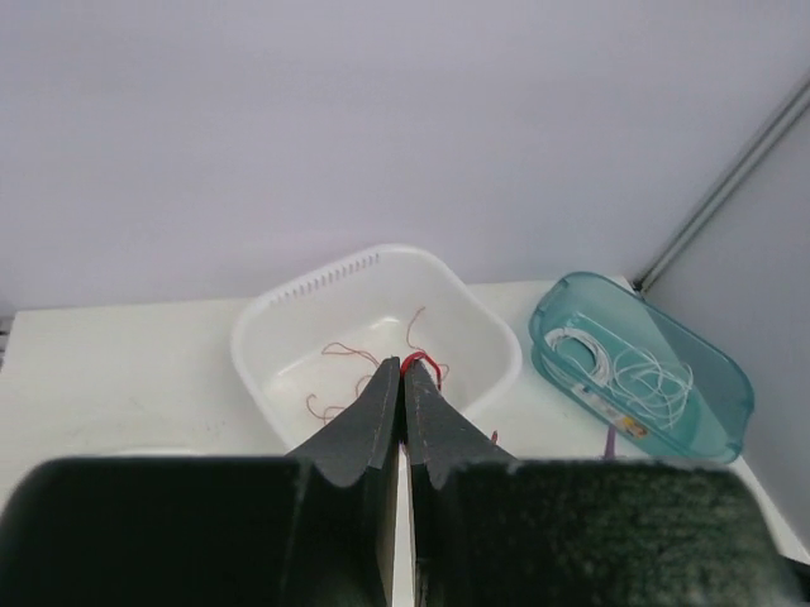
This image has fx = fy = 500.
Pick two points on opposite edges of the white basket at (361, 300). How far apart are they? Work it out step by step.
Actual span ≈ 36.2 cm
Edge pixels: (235, 364), (499, 319)
Span in the image = √((499 − 235)² + (364 − 319)²) = 268 px
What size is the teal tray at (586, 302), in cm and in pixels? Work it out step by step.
Actual span ≈ 37.1 cm
Edge pixels: (539, 302), (742, 442)
Span in the image = √((742 − 539)² + (442 − 302)²) = 247 px
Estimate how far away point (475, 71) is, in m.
0.595
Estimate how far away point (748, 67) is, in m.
0.698
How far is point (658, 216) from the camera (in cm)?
93.0
